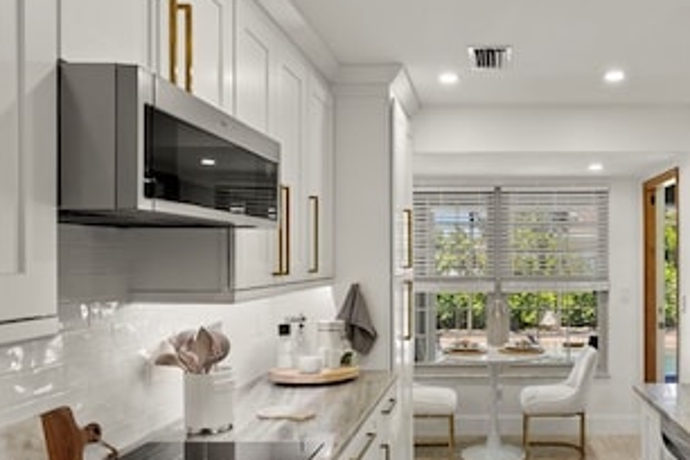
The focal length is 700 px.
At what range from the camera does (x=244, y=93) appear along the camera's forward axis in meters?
2.50

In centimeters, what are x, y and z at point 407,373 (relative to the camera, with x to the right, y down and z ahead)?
(38, 85, 413)

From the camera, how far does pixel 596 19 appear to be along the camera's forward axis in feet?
9.38

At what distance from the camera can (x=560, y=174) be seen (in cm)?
548

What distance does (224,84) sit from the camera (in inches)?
91.6

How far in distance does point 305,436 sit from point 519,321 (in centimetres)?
385

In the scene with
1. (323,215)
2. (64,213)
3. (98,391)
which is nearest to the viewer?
(64,213)

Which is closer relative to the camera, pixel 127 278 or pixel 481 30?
pixel 127 278

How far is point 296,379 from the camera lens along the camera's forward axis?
3.19 meters

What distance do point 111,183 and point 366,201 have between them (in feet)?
8.06

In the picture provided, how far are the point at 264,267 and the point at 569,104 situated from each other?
2674 millimetres

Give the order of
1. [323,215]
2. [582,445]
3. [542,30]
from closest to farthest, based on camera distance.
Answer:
[542,30] < [323,215] < [582,445]

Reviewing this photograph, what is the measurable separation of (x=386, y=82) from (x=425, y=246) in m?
2.36

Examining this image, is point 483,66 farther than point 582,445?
No

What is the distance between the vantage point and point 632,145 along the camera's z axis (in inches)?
172

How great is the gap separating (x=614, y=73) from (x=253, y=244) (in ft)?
7.53

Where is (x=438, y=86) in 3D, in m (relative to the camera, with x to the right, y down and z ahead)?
(0.56, -0.83, 4.11)

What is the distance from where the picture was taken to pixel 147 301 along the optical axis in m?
2.30

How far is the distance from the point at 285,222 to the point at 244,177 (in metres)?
0.79

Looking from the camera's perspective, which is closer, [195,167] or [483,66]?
[195,167]

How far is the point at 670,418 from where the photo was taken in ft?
7.41

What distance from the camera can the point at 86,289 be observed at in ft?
6.82

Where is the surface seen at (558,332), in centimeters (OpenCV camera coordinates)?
(181, 87, 569)
